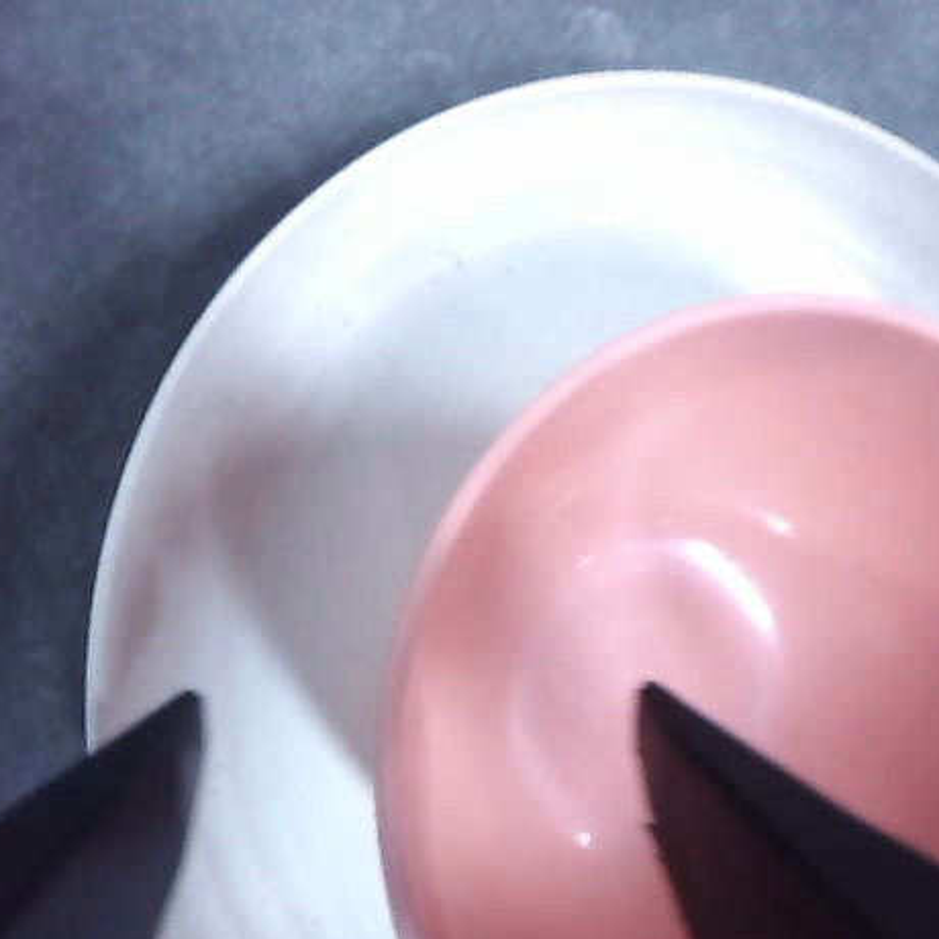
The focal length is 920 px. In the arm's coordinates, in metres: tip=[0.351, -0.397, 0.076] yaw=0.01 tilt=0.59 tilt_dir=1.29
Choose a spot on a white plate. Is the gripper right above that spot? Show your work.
White plate: at (560, 213)
Spot straight below the gripper: (425, 713)
Offset right in the image ≈ 0.030 m
Offset up in the image ≈ 0.090 m
Image right, in the arm's axes = (cos(yaw), sin(yaw)) = (cos(0.01), sin(0.01)) = (1.000, 0.010)
Image up, in the arm's axes = (-sin(yaw), cos(yaw)) = (-0.010, 1.000)
Move = offset right × image right + offset up × image up = 0.030 × (1.000, 0.010) + 0.090 × (-0.010, 1.000) = (0.029, 0.090) m
Target = tip + move = (0.351, -0.397) + (0.029, 0.090) = (0.380, -0.307) m
Distance to move = √(0.029² + 0.090²) = 0.095 m
Lined up (within 0.02 m)? 0.095 ≥ 0.02, so no
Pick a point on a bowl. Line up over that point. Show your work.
Bowl: at (782, 509)
Spot straight below the gripper: (425, 713)
Offset right in the image ≈ 0.068 m
Offset up in the image ≈ 0.034 m
Image right, in the arm's axes = (cos(yaw), sin(yaw)) = (cos(0.01), sin(0.01)) = (1.000, 0.010)
Image up, in the arm's axes = (-sin(yaw), cos(yaw)) = (-0.010, 1.000)
Move = offset right × image right + offset up × image up = 0.068 × (1.000, 0.010) + 0.034 × (-0.010, 1.000) = (0.068, 0.035) m
Target = tip + move = (0.351, -0.397) + (0.068, 0.035) = (0.419, -0.362) m
Distance to move = √(0.068² + 0.035²) = 0.076 m
Lined up to begin with (within 0.02 m)? 0.076 ≥ 0.02, so no
